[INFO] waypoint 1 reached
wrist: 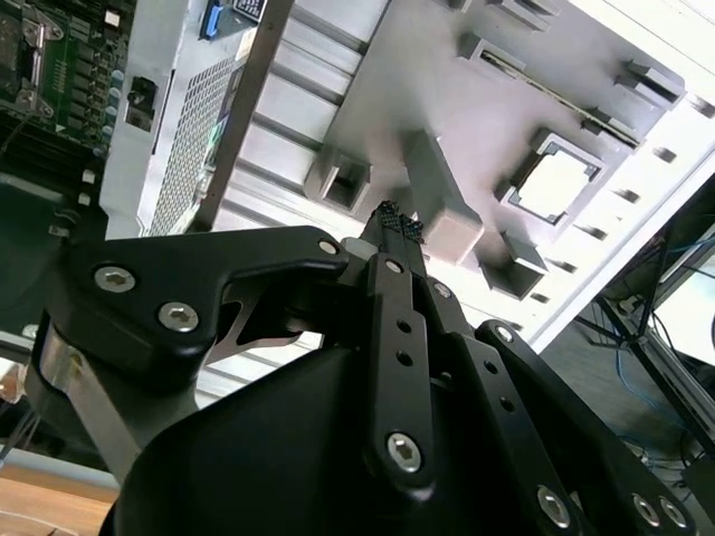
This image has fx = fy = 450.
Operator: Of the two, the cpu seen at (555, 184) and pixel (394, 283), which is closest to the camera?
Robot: The nearer one is pixel (394, 283).
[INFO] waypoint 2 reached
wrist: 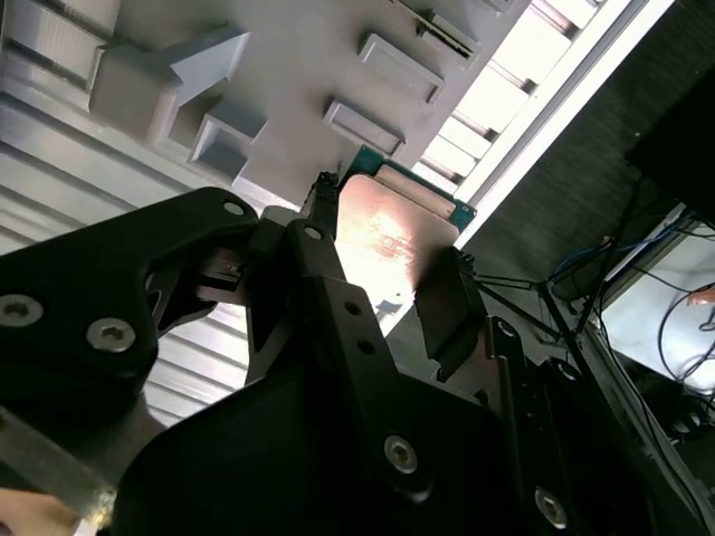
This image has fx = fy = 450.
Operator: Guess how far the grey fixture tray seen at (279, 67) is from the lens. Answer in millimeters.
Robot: Estimated at 294 mm.
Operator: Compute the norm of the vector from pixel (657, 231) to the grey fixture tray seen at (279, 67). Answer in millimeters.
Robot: That's roughly 1043 mm.
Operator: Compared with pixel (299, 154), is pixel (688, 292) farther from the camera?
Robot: Yep.
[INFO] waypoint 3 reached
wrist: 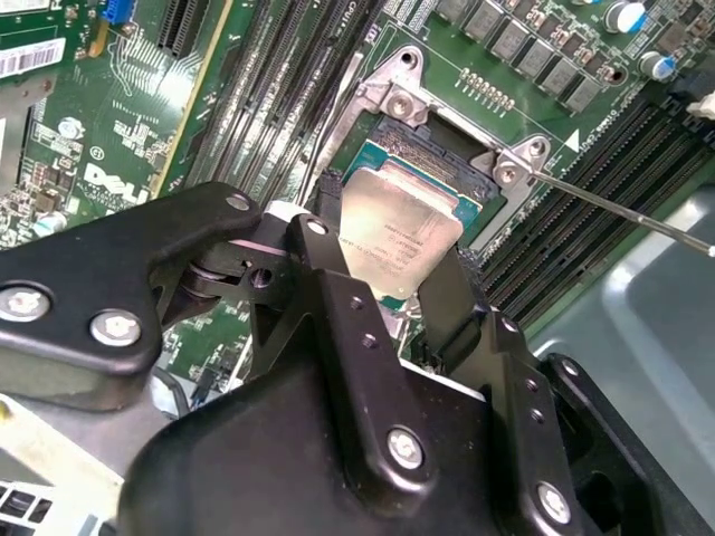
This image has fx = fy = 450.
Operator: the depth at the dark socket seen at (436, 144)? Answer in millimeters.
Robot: Depth: 157 mm.
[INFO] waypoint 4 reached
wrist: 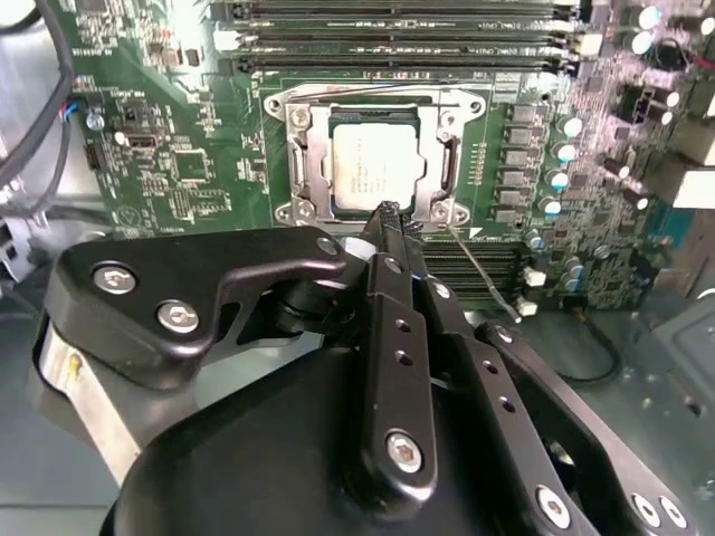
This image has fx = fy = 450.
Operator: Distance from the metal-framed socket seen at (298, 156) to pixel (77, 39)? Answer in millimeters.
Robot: Looks like 109 mm.
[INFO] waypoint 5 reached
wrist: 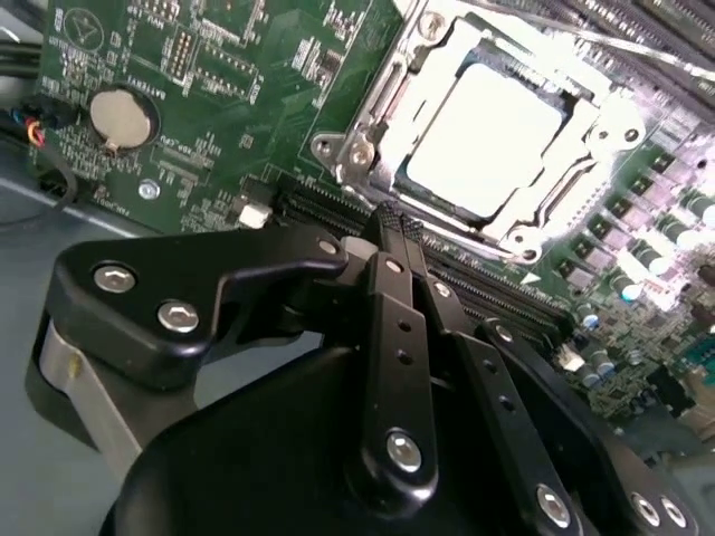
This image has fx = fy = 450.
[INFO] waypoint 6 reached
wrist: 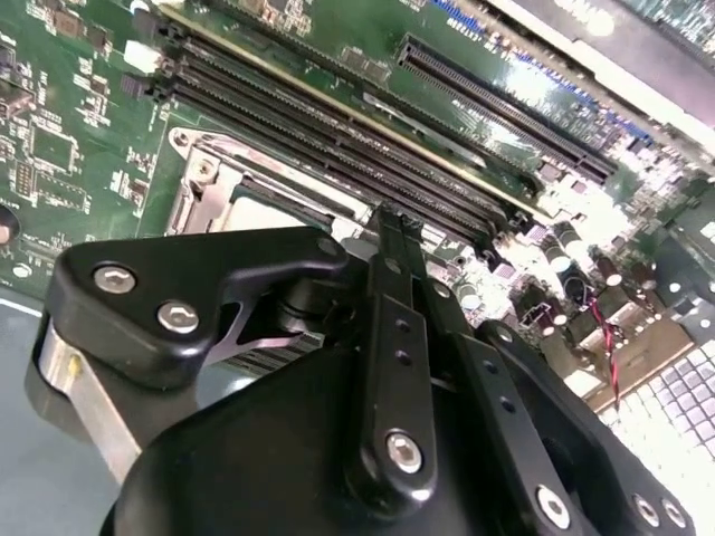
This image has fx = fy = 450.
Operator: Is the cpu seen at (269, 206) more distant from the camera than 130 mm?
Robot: Yep.
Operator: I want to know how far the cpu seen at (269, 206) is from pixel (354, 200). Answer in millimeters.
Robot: Somewhere around 34 mm.
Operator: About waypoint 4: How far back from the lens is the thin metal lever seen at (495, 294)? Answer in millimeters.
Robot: It's 253 mm away.
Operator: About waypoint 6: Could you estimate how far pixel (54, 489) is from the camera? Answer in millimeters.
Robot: Roughly 296 mm.
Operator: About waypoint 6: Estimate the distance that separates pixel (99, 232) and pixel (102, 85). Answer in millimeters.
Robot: 68 mm or so.
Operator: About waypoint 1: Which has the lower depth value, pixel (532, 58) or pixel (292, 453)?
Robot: Pixel (292, 453) is the nearer one.
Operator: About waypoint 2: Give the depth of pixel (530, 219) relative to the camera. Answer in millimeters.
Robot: Maybe 1287 mm.
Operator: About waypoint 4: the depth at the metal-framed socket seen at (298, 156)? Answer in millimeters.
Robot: Around 214 mm.
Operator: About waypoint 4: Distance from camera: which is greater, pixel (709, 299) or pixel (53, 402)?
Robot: I think pixel (709, 299).
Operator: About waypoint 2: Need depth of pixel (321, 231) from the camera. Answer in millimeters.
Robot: Looks like 111 mm.
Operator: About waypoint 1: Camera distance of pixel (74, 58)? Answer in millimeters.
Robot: 296 mm or so.
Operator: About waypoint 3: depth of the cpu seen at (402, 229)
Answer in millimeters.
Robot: It's about 147 mm away.
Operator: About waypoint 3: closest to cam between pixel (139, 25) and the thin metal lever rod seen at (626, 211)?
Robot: The thin metal lever rod seen at (626, 211) is closest.
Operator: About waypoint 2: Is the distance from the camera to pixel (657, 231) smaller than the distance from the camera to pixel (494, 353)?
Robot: Nope.
